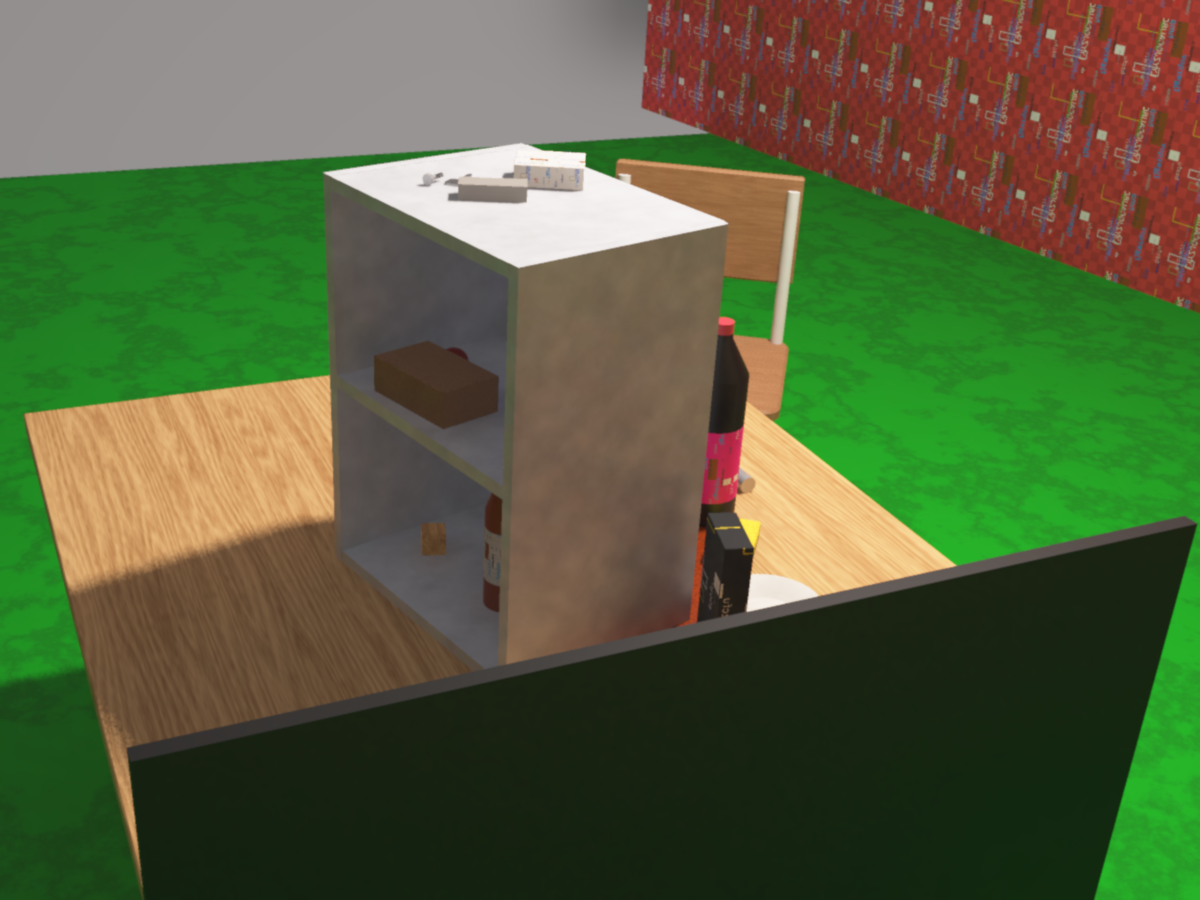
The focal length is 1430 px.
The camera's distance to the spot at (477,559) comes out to 6.5 ft.
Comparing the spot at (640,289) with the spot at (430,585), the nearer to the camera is the spot at (640,289).
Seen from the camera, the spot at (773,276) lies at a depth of 10.7 ft.
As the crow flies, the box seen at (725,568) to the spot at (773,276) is 5.4 ft.
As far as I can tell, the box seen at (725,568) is 5.7 ft from the camera.
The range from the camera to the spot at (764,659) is 4.8 ft.
